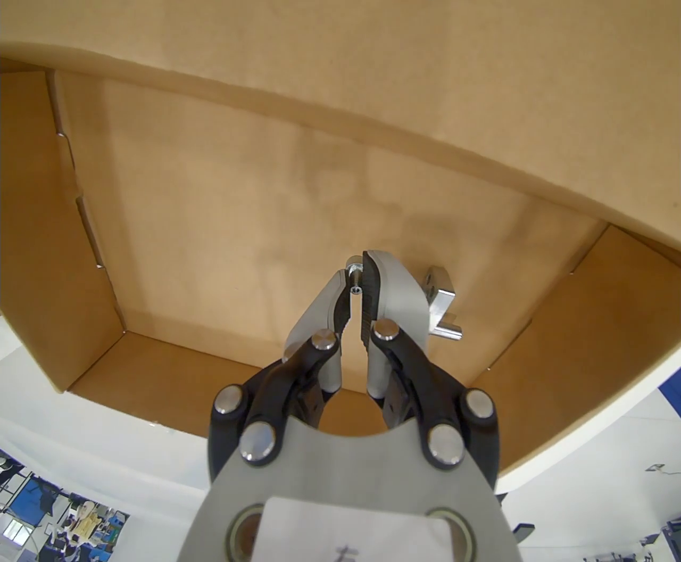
Tell me the distance from the viewpoint to the screw at <354, 277>. Round it.

about 0.13 m

camera to the chunky metal bracket at <440, 304> distance pls
Round it.

about 0.14 m

the depth at the spot at <95, 404>? Round it.

about 0.17 m

Need the farther of the spot at <108, 192> and the spot at <270, 21> from the camera.

the spot at <108, 192>

Along the viewing direction, how far away is the spot at <600, 294>? Round it.

about 0.13 m

How far off is the spot at <509, 456> from the screw at <354, 277>? Round it.

about 0.15 m

I'd like the distance from the camera to the spot at <322, 497>. Round it.

about 0.05 m

